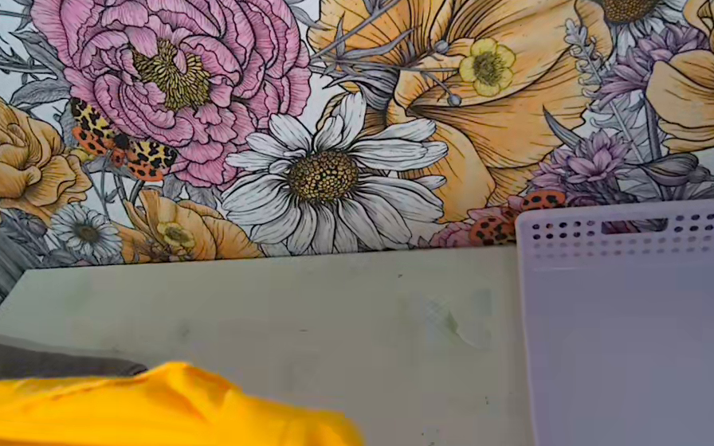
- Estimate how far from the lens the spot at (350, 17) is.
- about 0.56 m
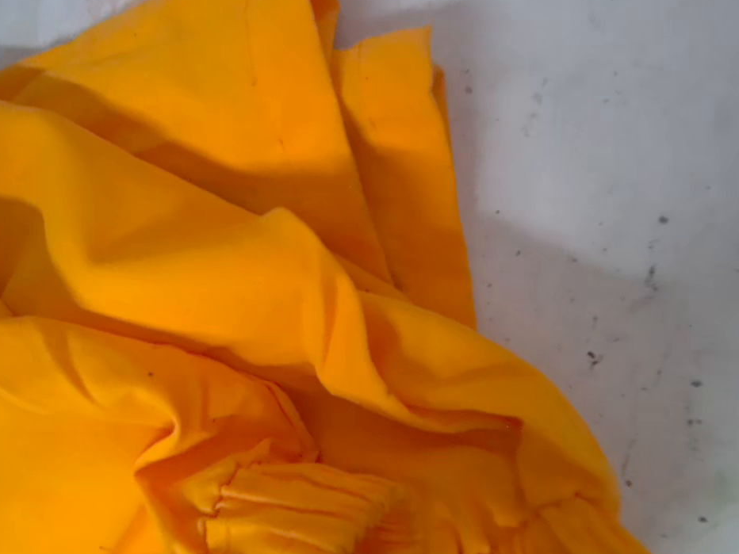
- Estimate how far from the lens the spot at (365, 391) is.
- about 0.14 m
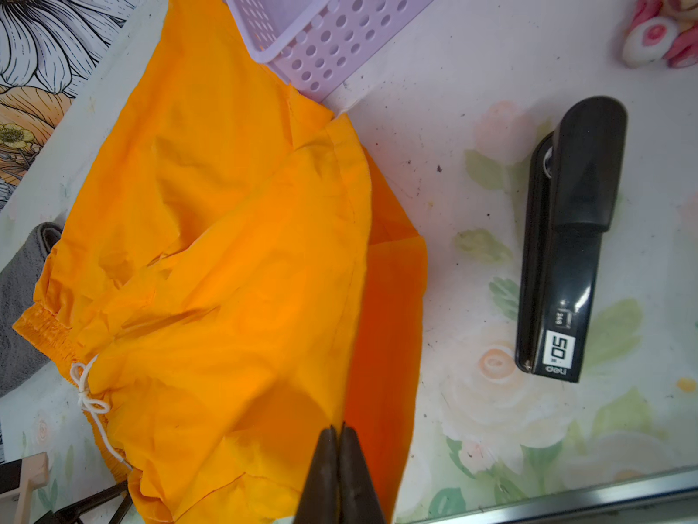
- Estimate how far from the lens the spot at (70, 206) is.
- about 0.49 m
